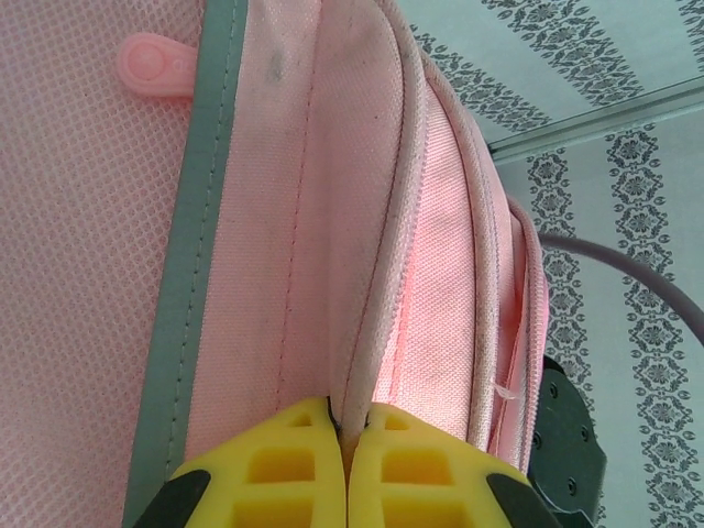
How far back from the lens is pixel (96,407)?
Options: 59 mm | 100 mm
100 mm
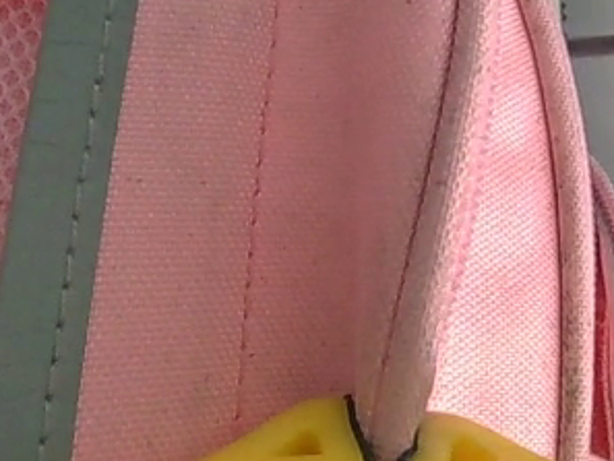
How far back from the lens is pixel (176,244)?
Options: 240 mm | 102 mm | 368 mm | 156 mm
102 mm
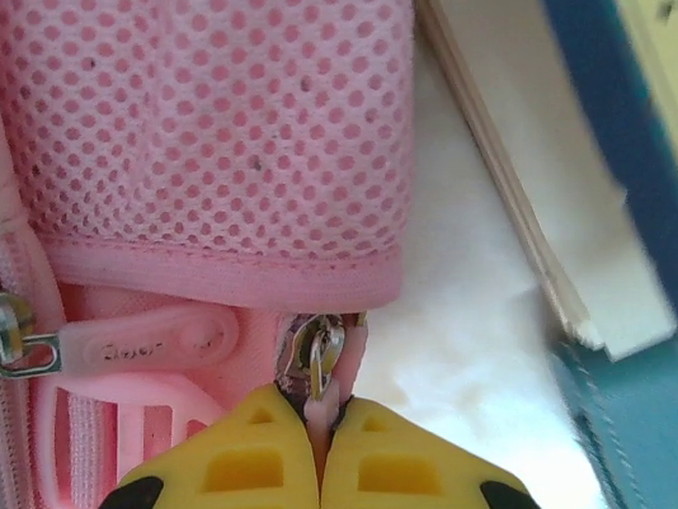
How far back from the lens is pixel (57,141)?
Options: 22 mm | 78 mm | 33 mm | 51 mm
78 mm
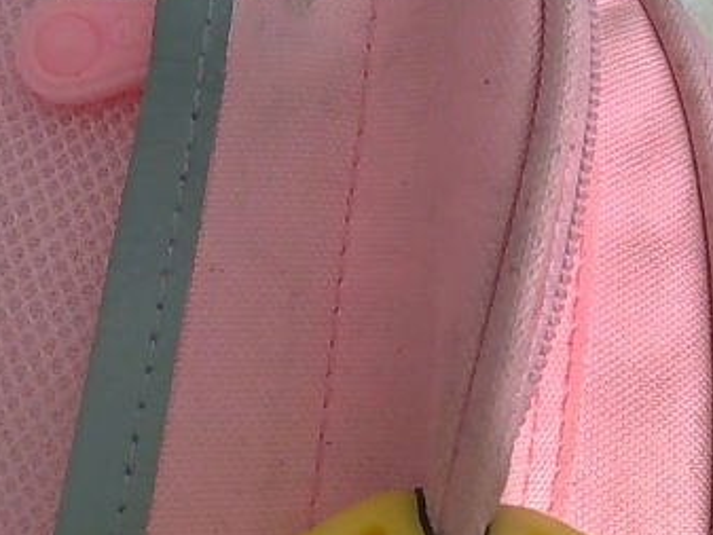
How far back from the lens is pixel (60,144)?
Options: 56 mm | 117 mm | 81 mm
117 mm
